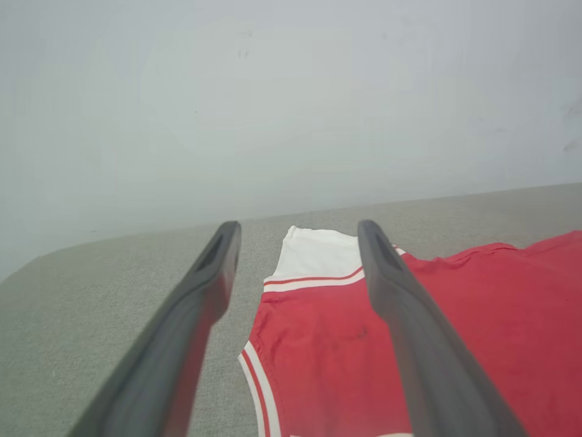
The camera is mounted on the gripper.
distance camera the garment at (500, 327)
Measure in centimetres. Answer: 25
For this image, determine the depth of the surface at (562, 118). Measure in centimetres. Answer: 60
The surface at (357, 82) nearer to the lens than the surface at (208, 407)? Yes or no? Answer: No.
what depth is the surface at (106, 35) at
Measure in centimetres. Answer: 50
Is the surface at (276, 221) more remote from the camera than the surface at (193, 290)? Yes or no? Answer: Yes.
Depth reading at the surface at (67, 83) (centimetres)? Answer: 53
